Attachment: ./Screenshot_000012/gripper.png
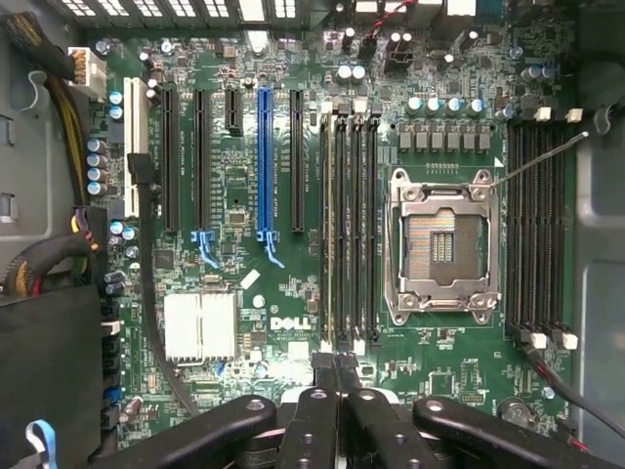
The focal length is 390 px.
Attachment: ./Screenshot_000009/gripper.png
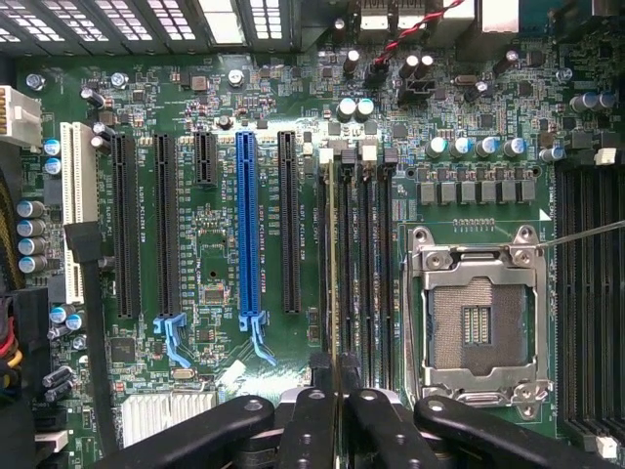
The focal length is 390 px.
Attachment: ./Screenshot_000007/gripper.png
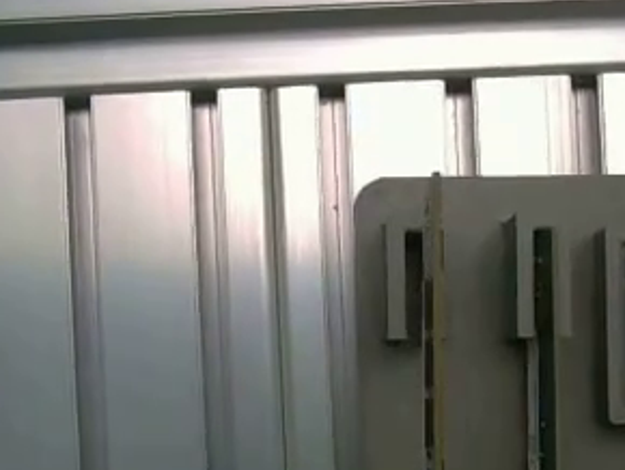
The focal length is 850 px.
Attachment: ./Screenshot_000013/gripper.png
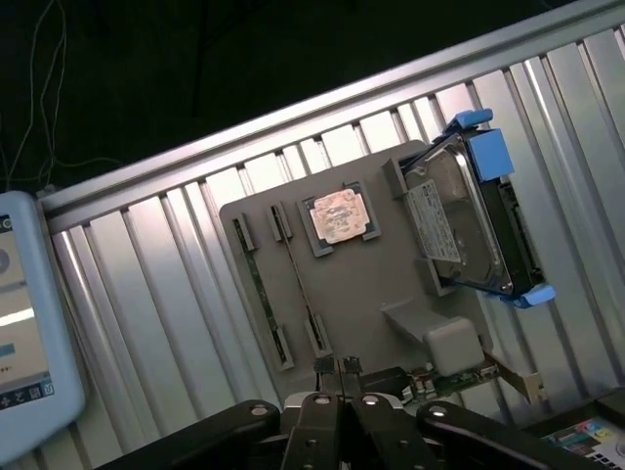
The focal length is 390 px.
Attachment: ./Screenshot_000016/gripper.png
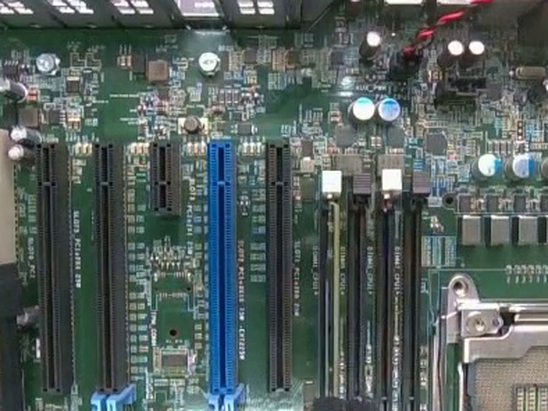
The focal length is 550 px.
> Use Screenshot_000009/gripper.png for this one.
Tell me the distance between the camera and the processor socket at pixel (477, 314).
About 19.8 cm.
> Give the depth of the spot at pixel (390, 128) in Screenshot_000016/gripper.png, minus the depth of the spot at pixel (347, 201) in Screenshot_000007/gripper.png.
-6.8 cm.
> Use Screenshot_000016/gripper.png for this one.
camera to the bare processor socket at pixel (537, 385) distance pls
About 19.6 cm.
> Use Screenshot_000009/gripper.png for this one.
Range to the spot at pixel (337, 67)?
About 19.7 cm.
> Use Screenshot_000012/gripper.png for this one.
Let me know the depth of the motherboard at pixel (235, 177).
About 25.2 cm.
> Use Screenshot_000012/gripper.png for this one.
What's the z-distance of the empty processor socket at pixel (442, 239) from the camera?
About 25.4 cm.
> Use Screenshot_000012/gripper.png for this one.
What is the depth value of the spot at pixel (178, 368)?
About 24.9 cm.
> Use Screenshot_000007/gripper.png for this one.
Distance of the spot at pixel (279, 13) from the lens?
About 27.8 cm.
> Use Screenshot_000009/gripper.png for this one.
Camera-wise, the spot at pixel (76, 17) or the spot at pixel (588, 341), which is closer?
The spot at pixel (76, 17).
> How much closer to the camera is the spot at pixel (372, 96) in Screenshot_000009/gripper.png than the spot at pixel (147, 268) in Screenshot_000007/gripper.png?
7.2 cm.
